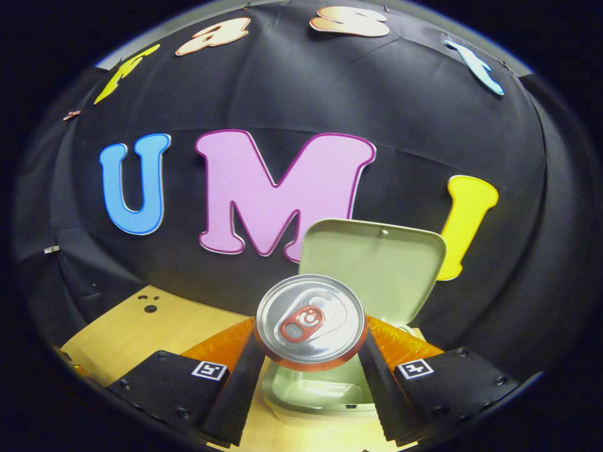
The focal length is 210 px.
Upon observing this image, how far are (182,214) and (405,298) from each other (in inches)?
18.86

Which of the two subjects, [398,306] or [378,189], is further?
[378,189]

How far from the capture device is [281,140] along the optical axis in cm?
33.0

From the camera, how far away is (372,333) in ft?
0.332

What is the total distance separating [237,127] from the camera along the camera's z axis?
32.8 centimetres

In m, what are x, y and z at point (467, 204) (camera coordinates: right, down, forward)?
(0.343, -0.055, 0.316)

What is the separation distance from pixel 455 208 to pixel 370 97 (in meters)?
0.297

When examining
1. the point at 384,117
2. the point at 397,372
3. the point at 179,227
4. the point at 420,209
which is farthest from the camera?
the point at 179,227

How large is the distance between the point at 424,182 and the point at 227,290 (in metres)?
0.562

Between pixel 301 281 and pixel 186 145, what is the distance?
0.415 meters

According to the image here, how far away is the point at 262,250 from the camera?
423 millimetres

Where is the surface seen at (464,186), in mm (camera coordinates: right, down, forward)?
(326, -95, 303)

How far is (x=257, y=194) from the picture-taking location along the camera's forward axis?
1.221 ft

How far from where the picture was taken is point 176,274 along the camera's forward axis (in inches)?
20.74

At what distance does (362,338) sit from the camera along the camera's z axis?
83 mm

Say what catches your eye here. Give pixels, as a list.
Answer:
- open bin [315,389]

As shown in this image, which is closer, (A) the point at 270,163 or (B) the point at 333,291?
(B) the point at 333,291

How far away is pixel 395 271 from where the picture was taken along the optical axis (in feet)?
0.755
